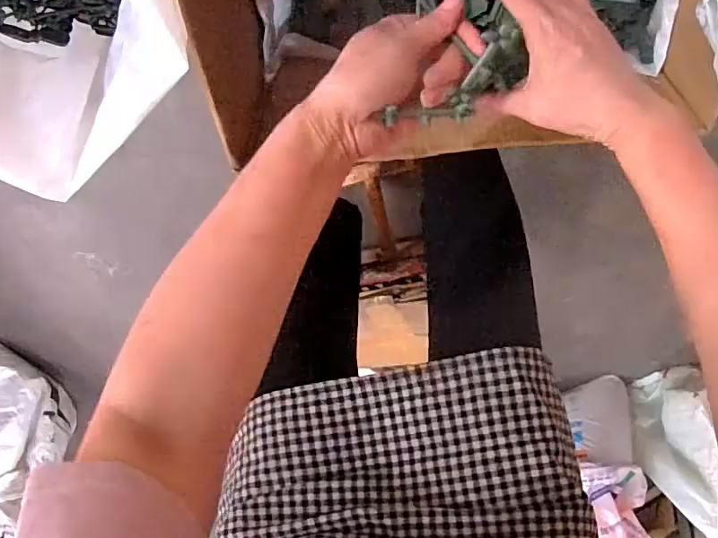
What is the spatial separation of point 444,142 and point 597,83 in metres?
0.218

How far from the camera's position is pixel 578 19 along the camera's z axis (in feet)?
0.990

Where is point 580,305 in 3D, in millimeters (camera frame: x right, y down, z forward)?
(510, 86, 1206)

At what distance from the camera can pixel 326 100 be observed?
320mm

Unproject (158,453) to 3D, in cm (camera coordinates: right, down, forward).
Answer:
(-10.7, 9.4, 26.4)

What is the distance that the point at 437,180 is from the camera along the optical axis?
25.61 inches

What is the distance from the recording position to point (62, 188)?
420mm

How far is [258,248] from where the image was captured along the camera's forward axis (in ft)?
1.001

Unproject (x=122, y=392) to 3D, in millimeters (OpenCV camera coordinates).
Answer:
(-128, 65, 271)

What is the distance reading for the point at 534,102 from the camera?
1.061ft

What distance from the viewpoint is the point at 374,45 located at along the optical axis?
315 mm

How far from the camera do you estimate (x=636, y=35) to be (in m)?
0.531

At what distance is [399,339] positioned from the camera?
0.866m
